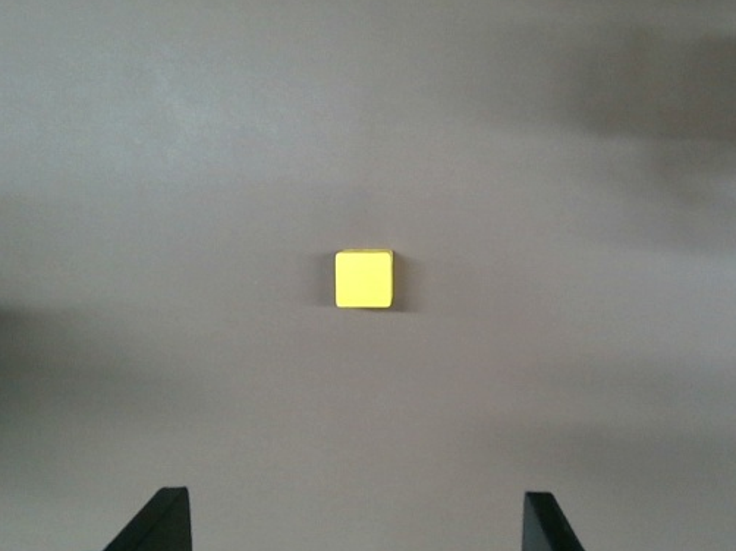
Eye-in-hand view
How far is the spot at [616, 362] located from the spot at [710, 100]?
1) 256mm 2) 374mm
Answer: 1) 256mm
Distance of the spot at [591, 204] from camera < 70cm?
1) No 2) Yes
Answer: 2) Yes
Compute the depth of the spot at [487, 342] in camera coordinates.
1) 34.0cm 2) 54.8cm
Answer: 2) 54.8cm
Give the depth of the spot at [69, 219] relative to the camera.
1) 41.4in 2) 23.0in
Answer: 2) 23.0in
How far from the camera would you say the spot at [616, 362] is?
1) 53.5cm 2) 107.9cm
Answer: 1) 53.5cm
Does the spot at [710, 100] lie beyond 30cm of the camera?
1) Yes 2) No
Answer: 1) Yes
